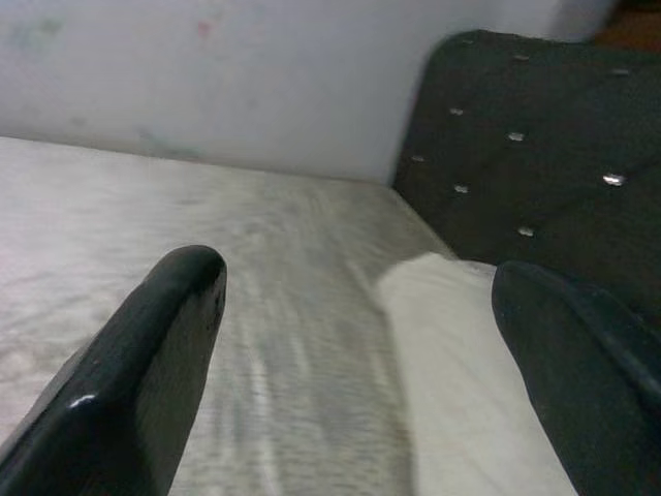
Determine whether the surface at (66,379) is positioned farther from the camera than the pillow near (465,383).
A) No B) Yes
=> A) No
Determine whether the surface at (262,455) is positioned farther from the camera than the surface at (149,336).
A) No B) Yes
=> B) Yes
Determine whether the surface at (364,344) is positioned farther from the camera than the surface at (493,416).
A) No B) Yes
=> B) Yes
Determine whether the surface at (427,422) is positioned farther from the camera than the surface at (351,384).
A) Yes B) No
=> B) No
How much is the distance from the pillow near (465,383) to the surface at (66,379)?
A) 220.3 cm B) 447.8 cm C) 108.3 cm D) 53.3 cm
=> D) 53.3 cm
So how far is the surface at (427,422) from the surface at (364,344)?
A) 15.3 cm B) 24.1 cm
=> B) 24.1 cm
